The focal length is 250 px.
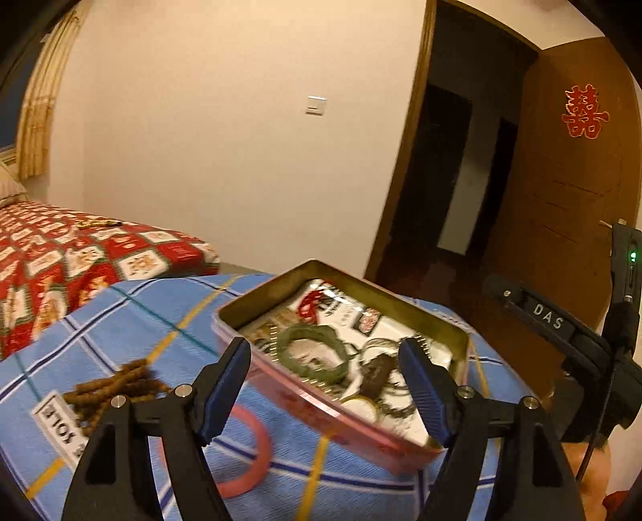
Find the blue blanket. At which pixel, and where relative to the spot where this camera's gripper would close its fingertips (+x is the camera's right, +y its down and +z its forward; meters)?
[133,317], offset (-0.187, 0.005, 0.057)

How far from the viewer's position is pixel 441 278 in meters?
2.25

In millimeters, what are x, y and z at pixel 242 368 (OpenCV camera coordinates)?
(-35, 39, 97)

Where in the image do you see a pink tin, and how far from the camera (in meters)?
[321, 405], 0.138 meters

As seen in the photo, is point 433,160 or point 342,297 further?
point 433,160

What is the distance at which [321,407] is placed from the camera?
13.8cm

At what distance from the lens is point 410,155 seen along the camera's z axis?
1.04 metres

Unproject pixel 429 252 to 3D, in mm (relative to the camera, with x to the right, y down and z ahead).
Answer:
(1318, -306, 2881)

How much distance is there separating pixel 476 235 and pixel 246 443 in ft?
10.88

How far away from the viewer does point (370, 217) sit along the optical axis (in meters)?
1.21

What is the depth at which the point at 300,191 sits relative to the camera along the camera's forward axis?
117.5cm

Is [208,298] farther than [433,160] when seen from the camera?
No

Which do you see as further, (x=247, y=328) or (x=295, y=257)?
(x=295, y=257)

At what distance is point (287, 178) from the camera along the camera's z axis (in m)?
1.15

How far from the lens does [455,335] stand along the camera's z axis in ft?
0.74

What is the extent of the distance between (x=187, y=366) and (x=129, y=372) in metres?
0.06

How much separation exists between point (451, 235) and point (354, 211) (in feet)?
6.99

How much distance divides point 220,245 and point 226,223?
13.7 centimetres

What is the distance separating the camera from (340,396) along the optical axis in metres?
0.18
